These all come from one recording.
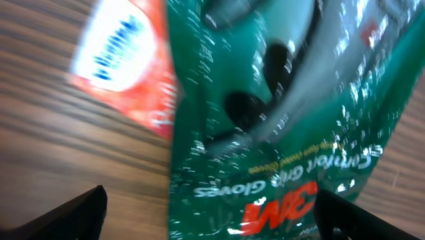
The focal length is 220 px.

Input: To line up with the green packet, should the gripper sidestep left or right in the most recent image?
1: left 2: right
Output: 2
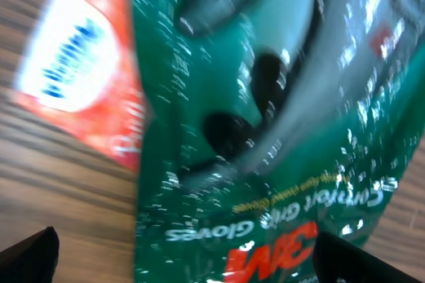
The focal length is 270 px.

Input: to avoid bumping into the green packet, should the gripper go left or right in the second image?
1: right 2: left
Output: 2
